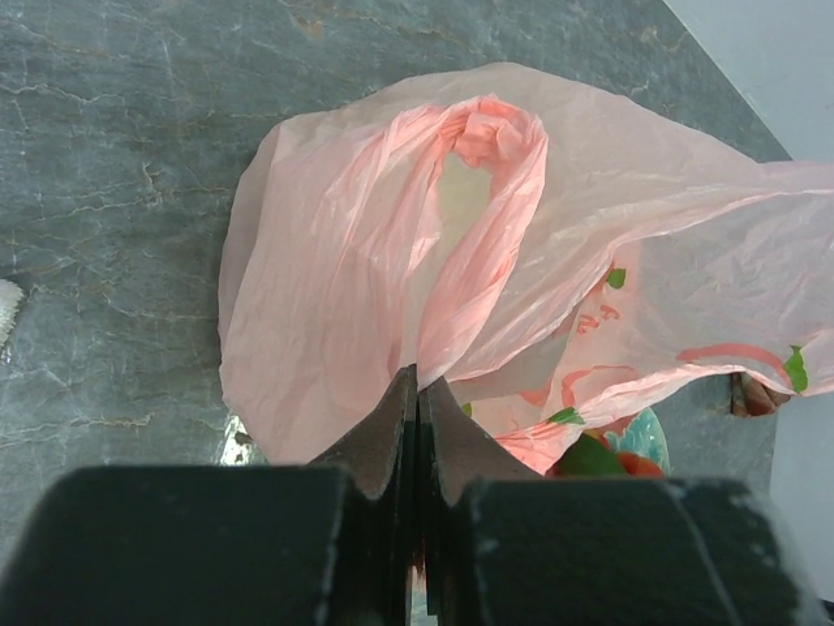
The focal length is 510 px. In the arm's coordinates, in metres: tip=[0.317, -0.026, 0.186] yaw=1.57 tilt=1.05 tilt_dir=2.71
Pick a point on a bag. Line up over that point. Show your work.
Bag: pixel (504, 228)
Going straight down, the gripper lands at: (379, 374)
Gap right in the image ≈ 0.016 m
Gap up in the image ≈ 0.042 m
Image right, in the arm's axes = (cos(yaw), sin(yaw)) = (cos(1.57), sin(1.57)) = (0.001, 1.000)
Image up, in the arm's axes = (-sin(yaw), cos(yaw)) = (-1.000, 0.001)
Move = gap right · image right + gap up · image up = 0.016 · (0.001, 1.000) + 0.042 · (-1.000, 0.001) = (-0.042, 0.016) m
Goal = tip + move = (0.317, -0.026) + (-0.042, 0.016) = (0.275, -0.010) m
Distance to move = √((-0.042)² + 0.016²) = 0.045 m
Already lined up (within 0.02 m)? 0.045 ≥ 0.02, so no
